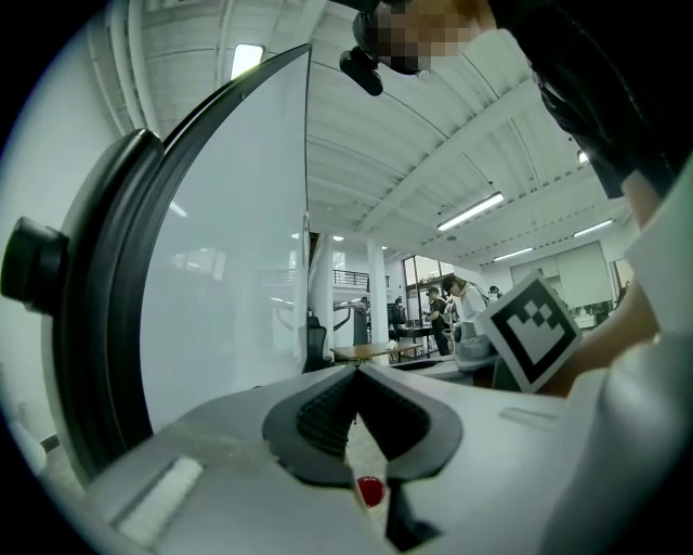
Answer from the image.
Using depth, how far is the point at 352,327 from the point at 340,168? Approximately 258 cm.
What's the camera depth reading for the point at 348,136? Approximately 142 cm.
The point at 488,241 vs the point at 288,141, which is nearer the lens? The point at 288,141.
Does the point at 340,168 fall at a range of less than 100 cm from the camera? Return a boolean. False
The point at 264,172 is how far from the camera? Approximately 19 cm.
what depth is the point at 263,245 at Approximately 22 cm.
What's the camera's distance to the point at 352,327? Approximately 297 cm.
